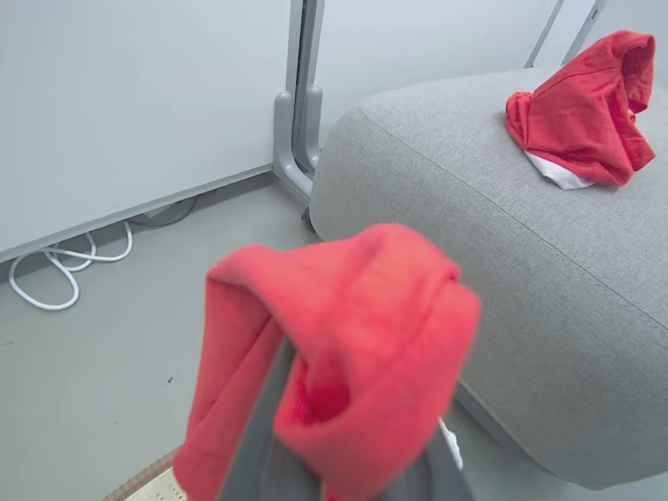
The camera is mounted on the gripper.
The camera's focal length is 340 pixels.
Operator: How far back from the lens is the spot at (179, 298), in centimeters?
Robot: approx. 60.4 cm
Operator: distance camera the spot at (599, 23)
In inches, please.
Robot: approx. 41.1 in
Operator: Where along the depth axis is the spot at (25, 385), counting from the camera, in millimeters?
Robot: approx. 477 mm
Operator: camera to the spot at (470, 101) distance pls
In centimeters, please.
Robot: approx. 46.0 cm
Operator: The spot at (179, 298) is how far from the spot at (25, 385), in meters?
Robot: approx. 0.231 m
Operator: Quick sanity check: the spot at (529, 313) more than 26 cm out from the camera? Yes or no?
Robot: yes
